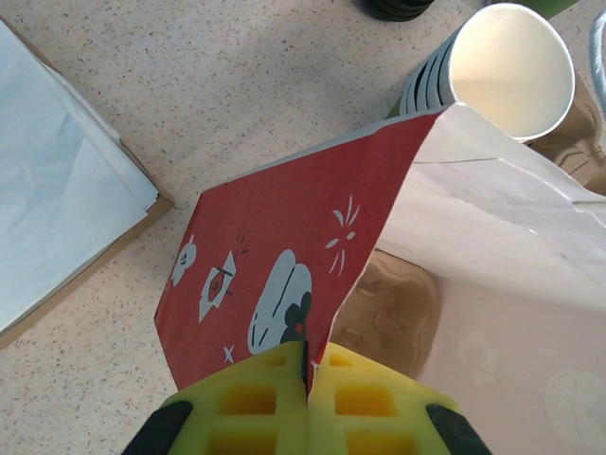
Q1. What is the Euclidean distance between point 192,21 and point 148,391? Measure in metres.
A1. 0.370

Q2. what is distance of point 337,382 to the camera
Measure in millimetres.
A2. 69

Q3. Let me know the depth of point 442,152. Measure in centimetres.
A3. 9.5

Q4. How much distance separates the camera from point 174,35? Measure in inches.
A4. 14.6

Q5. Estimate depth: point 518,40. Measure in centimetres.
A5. 25.1

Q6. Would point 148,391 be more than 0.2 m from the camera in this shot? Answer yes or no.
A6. Yes

